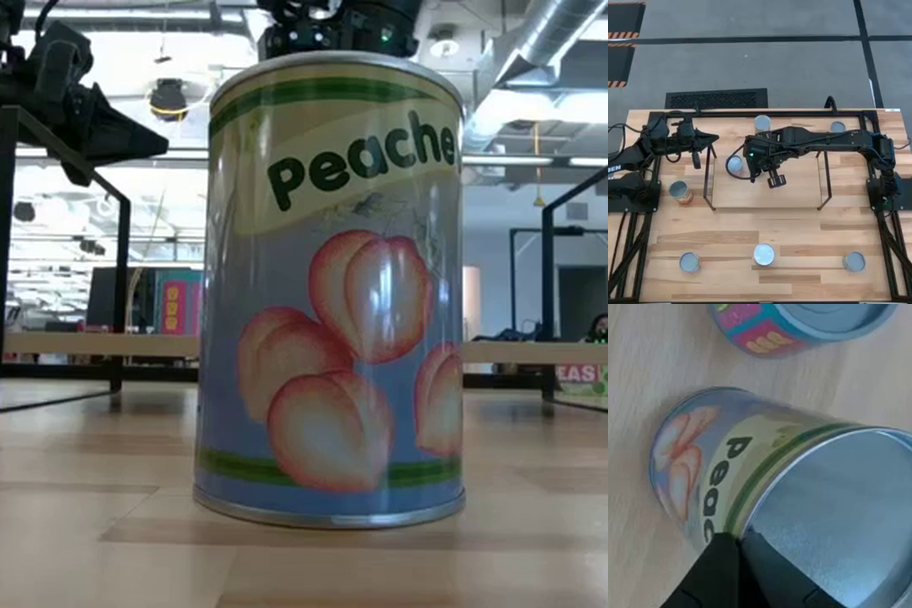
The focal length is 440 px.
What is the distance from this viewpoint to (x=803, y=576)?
81 mm

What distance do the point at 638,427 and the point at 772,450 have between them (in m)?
0.129

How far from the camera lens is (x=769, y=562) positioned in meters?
0.086

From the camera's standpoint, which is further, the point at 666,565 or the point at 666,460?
the point at 666,565

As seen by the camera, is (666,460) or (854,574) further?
(666,460)

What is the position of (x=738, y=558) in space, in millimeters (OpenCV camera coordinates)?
(-5, 21, 89)

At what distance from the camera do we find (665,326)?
23.0cm

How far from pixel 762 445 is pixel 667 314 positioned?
0.134 m

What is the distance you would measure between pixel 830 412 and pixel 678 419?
125mm

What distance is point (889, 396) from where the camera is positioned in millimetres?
310

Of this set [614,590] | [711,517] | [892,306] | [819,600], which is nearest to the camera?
[819,600]

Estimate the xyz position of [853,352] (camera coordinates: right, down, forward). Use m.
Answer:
(0.057, -0.065, 0.296)

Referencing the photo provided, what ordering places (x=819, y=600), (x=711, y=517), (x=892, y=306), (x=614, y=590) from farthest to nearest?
(x=614, y=590) → (x=892, y=306) → (x=711, y=517) → (x=819, y=600)

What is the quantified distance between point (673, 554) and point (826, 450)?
0.147 m

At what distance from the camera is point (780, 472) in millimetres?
113

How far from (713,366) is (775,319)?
2.91 inches

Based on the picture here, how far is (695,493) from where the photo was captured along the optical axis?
0.144 m

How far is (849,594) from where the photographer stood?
0.134 metres

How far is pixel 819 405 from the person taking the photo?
0.287 metres

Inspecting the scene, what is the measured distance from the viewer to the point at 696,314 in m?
0.237

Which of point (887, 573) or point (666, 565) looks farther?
point (666, 565)

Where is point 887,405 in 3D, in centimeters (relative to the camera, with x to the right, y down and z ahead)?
(8.1, -3.2, 31.0)

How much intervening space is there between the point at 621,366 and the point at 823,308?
107 mm
